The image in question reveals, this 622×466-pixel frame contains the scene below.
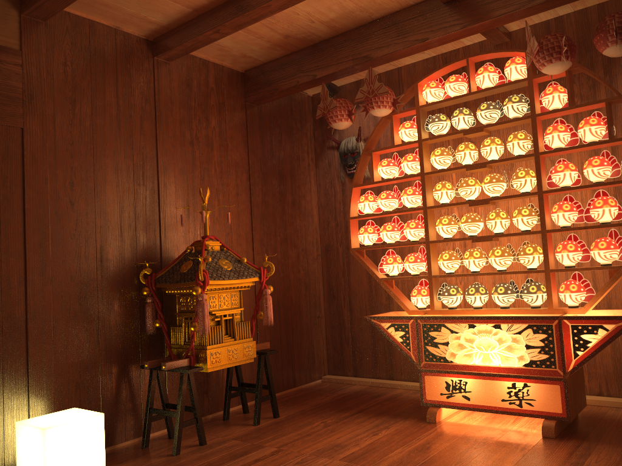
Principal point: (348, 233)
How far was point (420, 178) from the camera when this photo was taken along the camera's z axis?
11.6 ft

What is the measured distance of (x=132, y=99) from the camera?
338 cm

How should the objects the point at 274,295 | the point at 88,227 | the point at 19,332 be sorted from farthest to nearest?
the point at 274,295
the point at 88,227
the point at 19,332

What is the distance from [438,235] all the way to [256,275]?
1476 mm

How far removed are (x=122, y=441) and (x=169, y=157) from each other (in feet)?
5.81

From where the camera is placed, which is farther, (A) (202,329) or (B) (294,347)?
(B) (294,347)

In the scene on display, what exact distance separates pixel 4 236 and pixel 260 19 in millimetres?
1803

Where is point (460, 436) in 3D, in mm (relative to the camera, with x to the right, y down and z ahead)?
(601, 1097, 2891)

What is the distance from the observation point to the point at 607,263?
284cm

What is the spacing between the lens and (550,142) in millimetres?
2997

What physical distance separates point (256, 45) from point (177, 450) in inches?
104

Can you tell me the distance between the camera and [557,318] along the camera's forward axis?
2.83 m

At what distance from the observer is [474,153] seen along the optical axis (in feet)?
10.8

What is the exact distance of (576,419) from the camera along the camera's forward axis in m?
3.06

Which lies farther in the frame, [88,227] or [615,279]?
[88,227]

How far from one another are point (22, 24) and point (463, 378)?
3.13m

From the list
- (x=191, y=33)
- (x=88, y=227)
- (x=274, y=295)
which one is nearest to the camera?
(x=88, y=227)

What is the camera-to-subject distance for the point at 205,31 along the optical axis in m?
3.23

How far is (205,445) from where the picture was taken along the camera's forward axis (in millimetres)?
3017

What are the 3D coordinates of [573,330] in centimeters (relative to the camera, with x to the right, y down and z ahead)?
(117, 51, 278)

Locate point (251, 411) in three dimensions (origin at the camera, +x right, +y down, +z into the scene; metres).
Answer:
(-0.67, 1.24, 3.73)

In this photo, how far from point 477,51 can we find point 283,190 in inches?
72.5

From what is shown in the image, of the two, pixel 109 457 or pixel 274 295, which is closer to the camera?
pixel 109 457
